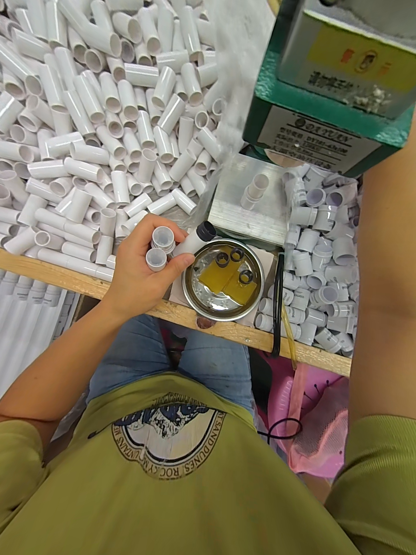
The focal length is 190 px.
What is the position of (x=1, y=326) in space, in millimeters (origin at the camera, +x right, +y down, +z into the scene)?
(-444, 106, 415)

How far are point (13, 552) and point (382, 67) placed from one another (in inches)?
14.58

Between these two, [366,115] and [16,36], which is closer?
[366,115]

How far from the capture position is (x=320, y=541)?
0.130 meters

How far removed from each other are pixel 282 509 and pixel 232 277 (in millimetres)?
248

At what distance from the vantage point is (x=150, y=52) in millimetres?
268

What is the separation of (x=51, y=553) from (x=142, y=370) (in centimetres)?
29.5

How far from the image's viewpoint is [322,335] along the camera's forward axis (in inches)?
12.16

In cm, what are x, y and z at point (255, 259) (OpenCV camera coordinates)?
(7.9, -3.0, 32.7)

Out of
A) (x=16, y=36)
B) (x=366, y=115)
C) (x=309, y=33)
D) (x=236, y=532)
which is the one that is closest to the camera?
(x=309, y=33)

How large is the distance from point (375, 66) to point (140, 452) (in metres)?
0.350

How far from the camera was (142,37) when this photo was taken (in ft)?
0.869

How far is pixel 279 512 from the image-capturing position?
155 millimetres

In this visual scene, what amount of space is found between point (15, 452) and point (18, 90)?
0.454m

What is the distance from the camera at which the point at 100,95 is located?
0.273m

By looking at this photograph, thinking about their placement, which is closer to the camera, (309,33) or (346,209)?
(309,33)

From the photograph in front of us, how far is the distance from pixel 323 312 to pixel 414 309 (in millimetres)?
160

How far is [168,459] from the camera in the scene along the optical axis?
0.220m

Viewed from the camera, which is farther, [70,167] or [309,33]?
[70,167]

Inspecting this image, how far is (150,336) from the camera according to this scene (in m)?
0.480

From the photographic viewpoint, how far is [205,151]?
0.994 ft

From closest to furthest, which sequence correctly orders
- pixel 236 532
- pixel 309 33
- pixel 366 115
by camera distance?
pixel 309 33 < pixel 366 115 < pixel 236 532

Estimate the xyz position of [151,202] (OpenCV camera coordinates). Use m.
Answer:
(-0.094, -0.124, 0.321)
